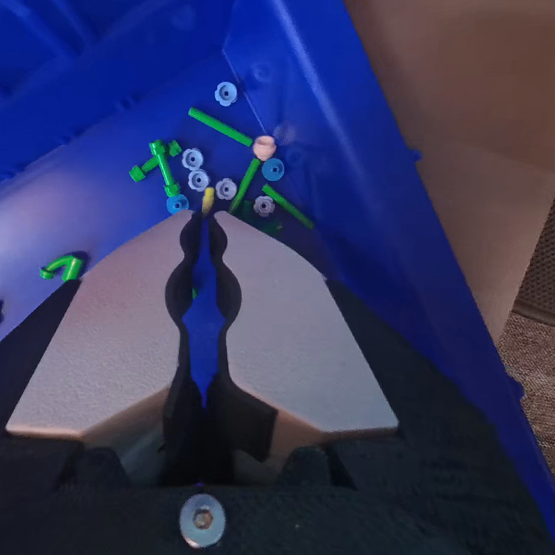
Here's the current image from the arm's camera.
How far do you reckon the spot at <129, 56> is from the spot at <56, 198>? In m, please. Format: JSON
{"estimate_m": 0.059}
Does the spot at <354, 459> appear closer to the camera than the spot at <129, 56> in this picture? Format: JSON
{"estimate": true}
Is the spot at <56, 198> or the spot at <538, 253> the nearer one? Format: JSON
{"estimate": "spot at <56, 198>"}
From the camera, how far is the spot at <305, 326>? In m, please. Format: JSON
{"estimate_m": 0.086}
